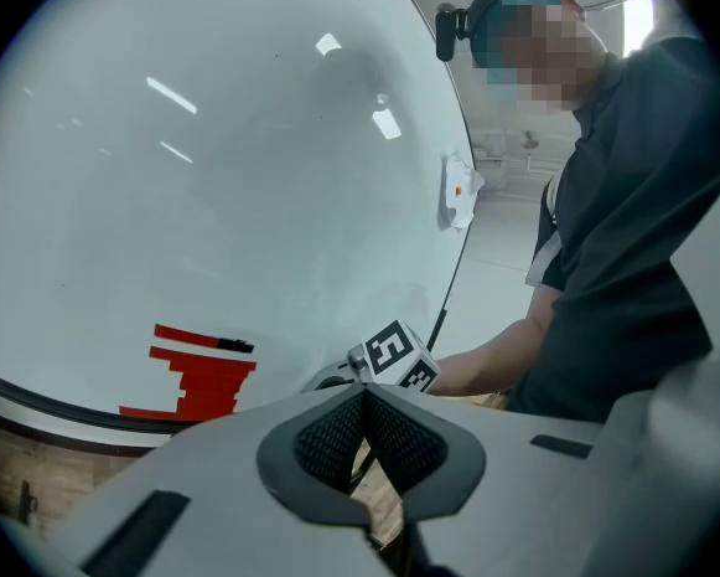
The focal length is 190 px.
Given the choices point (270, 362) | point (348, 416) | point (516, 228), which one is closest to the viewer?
point (348, 416)

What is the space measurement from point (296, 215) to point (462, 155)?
0.627 meters

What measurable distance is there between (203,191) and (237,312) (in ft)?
0.360

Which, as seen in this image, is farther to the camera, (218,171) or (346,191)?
(346,191)

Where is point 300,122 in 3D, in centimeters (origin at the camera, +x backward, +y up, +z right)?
(-15.0, 17.1, -6.1)

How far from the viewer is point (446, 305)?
209.8 centimetres

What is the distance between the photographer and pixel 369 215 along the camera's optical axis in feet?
0.856

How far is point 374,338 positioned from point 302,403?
151mm

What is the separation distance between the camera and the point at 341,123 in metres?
0.183

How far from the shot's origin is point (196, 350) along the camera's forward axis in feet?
0.440

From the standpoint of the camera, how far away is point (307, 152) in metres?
0.168

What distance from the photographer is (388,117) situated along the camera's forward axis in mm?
231

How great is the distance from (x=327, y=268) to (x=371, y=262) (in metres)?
0.085

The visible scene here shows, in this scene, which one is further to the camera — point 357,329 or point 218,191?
point 357,329

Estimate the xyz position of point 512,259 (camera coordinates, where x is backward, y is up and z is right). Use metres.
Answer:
(-1.803, 0.335, 1.765)

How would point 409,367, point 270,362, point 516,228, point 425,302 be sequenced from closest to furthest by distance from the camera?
point 409,367, point 270,362, point 425,302, point 516,228

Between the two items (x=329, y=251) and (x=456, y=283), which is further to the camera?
(x=456, y=283)

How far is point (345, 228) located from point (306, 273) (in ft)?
0.253

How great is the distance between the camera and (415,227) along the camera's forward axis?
0.369 meters

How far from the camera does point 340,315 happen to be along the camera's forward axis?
26.9 centimetres

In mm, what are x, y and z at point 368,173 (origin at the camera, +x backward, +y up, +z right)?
(-237, 161, 12)

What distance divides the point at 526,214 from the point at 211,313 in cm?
295.8

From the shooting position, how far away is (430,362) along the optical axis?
0.187 meters
